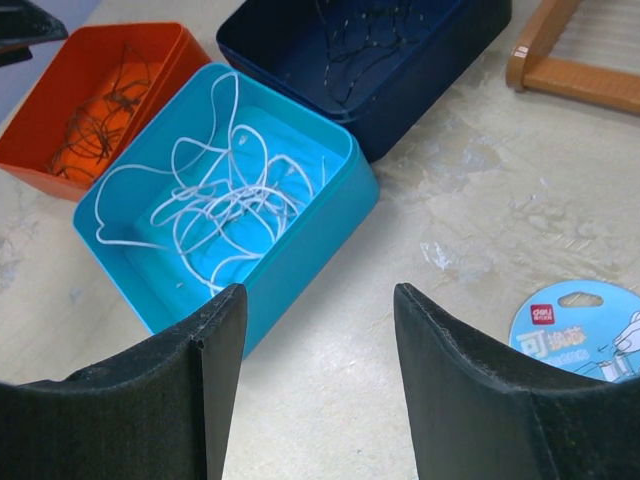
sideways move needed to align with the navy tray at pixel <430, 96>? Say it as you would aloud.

eight centimetres to the right

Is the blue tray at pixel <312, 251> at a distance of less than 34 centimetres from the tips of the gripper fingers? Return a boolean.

true

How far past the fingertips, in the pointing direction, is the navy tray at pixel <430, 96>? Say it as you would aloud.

twenty-one centimetres

